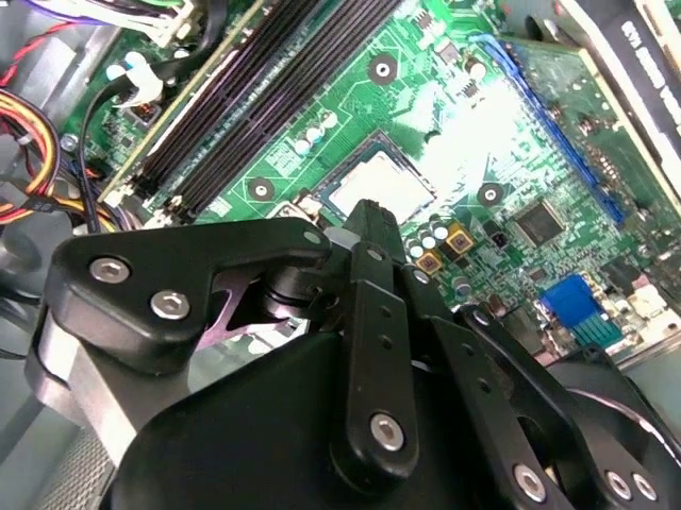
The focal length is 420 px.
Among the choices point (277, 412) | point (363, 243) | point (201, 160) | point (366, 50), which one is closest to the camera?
point (277, 412)

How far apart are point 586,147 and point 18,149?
0.792 ft

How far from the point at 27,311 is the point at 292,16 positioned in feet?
0.729

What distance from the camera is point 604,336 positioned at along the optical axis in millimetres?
199

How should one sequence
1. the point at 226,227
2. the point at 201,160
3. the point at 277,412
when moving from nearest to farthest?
the point at 277,412
the point at 226,227
the point at 201,160

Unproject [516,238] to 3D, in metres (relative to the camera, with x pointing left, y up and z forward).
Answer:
(-0.087, 0.007, 0.207)

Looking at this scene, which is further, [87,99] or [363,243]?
[87,99]

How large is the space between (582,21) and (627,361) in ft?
0.535

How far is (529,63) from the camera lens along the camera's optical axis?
0.137m

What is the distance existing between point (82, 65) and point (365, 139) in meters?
0.124

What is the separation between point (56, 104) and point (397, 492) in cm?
20.8

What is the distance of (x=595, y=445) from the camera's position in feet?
0.296

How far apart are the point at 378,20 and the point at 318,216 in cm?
8.6

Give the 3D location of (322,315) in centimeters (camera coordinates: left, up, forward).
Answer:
(0.4, -1.7, 11.2)

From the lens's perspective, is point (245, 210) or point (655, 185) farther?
point (245, 210)

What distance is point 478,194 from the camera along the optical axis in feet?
0.640

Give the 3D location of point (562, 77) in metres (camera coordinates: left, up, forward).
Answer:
(-0.064, 0.050, 0.119)

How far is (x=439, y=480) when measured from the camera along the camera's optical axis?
0.220 ft

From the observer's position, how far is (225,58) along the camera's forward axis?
14.3 centimetres

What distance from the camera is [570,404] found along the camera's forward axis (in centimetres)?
10.1

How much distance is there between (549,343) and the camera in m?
0.206

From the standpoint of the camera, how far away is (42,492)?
184mm

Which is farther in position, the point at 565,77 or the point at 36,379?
the point at 565,77
